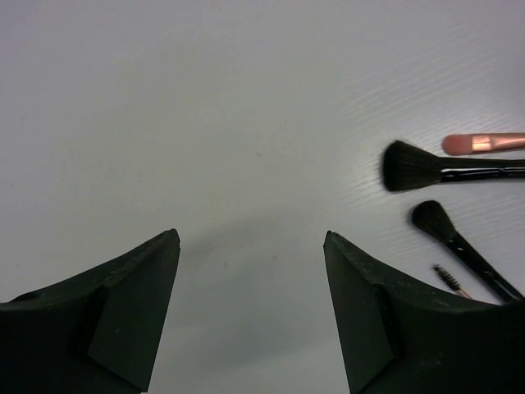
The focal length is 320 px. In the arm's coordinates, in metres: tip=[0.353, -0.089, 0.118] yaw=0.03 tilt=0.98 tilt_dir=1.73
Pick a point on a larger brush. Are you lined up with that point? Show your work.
Larger brush: pixel (431, 217)
Going straight down, the gripper lands at: (282, 233)
Gap right in the picture: about 0.109 m
Gap up in the picture: about 0.010 m
Picture right, in the arm's axes = (cos(yaw), sin(yaw)) = (cos(0.03), sin(0.03)) = (1.000, 0.030)
Picture up, in the arm's axes = (-sin(yaw), cos(yaw)) = (-0.030, 1.000)
Move = gap right * picture right + gap up * picture up = 0.109 * (1.000, 0.030) + 0.010 * (-0.030, 1.000) = (0.109, 0.013) m
Target = tip + move = (0.353, -0.089) + (0.109, 0.013) = (0.462, -0.076) m
Length of the move = sqrt(0.109^2 + 0.013^2) = 0.110 m
Lined up (within 0.02 m)? 0.110 >= 0.02, so no
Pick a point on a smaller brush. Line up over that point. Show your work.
Smaller brush: pixel (445, 277)
Going straight down, the gripper lands at: (282, 233)
Gap right in the picture: about 0.120 m
Gap up in the picture: about -0.034 m
Picture right, in the arm's axes = (cos(yaw), sin(yaw)) = (cos(0.03), sin(0.03)) = (1.000, 0.030)
Picture up, in the arm's axes = (-sin(yaw), cos(yaw)) = (-0.030, 1.000)
Move = gap right * picture right + gap up * picture up = 0.120 * (1.000, 0.030) + (-0.034) * (-0.030, 1.000) = (0.121, -0.030) m
Target = tip + move = (0.353, -0.089) + (0.121, -0.030) = (0.474, -0.119) m
Length of the move = sqrt(0.121^2 + (-0.030)^2) = 0.125 m
Lined up before the move (within 0.02 m)? 0.125 >= 0.02, so no
